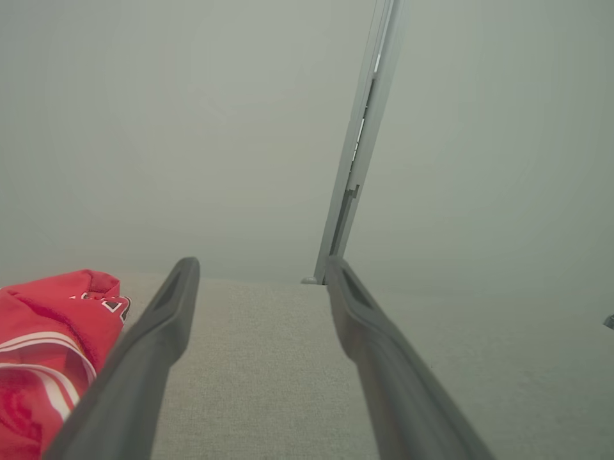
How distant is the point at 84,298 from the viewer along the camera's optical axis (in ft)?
0.853

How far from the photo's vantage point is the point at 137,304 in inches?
14.57

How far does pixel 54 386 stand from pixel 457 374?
39.0 cm

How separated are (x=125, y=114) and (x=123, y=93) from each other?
41 mm

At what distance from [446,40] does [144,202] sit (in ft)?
2.530

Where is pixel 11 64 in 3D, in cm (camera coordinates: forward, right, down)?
(56.6, -60.3, -34.4)

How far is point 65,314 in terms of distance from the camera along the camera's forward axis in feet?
0.727

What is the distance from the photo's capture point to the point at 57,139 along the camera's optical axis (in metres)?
0.628

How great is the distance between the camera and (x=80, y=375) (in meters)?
0.204

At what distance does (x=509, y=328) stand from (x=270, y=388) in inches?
16.40

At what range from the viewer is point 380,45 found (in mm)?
712

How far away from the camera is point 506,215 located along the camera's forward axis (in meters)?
0.909

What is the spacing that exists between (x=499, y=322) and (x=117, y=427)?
60.3 centimetres

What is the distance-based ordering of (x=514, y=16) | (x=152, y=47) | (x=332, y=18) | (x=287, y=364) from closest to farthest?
(x=287, y=364) → (x=152, y=47) → (x=332, y=18) → (x=514, y=16)

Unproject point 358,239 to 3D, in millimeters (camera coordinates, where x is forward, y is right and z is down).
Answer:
(859, 134, 27)

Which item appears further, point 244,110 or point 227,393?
point 244,110

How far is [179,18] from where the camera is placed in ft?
2.007

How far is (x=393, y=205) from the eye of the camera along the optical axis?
0.842 m

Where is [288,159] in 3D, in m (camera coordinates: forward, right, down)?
(0.747, -0.044, -0.165)

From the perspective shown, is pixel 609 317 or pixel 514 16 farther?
pixel 609 317

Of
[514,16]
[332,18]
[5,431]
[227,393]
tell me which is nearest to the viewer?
[5,431]

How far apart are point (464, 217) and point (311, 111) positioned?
49.8 cm

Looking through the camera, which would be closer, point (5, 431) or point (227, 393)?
point (5, 431)
